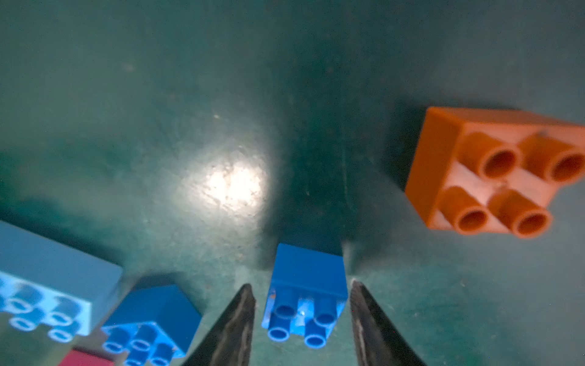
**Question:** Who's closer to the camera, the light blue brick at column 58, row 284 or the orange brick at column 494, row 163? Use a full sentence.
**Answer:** Of the light blue brick at column 58, row 284 and the orange brick at column 494, row 163, nearest the camera position is the orange brick.

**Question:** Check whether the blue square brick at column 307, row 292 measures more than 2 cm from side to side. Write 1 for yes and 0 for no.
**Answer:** 1

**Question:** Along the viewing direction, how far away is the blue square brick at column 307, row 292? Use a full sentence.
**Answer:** From the lens, the blue square brick at column 307, row 292 is about 82 mm away.

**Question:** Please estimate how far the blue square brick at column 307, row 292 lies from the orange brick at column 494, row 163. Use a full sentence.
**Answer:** The vector from the blue square brick at column 307, row 292 to the orange brick at column 494, row 163 has a length of 73 mm.

